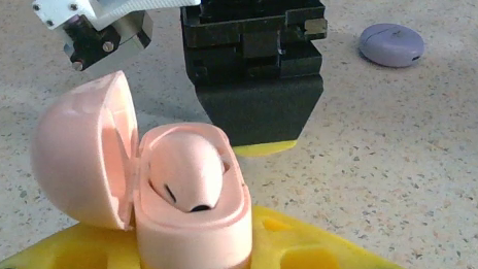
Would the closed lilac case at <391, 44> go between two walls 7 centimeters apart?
yep
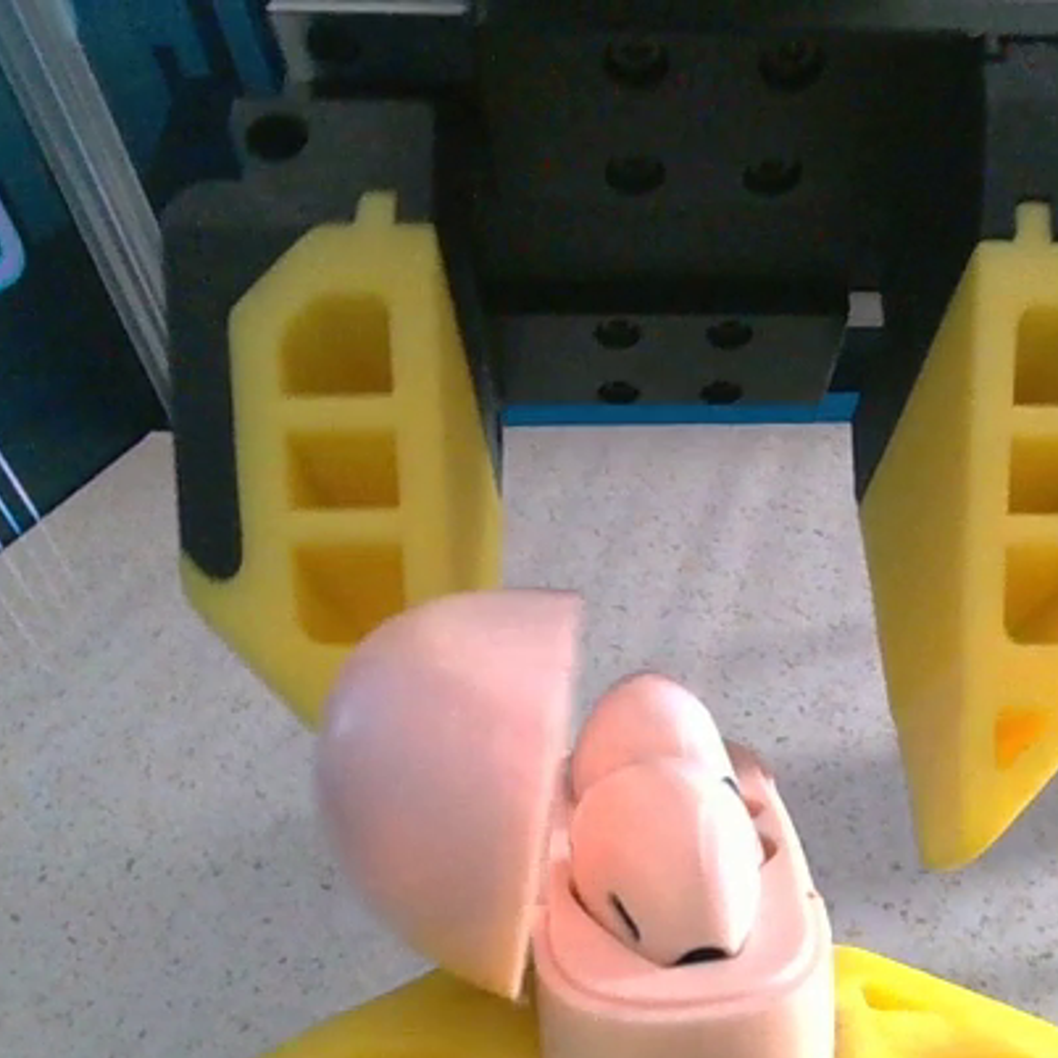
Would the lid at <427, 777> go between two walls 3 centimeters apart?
yep
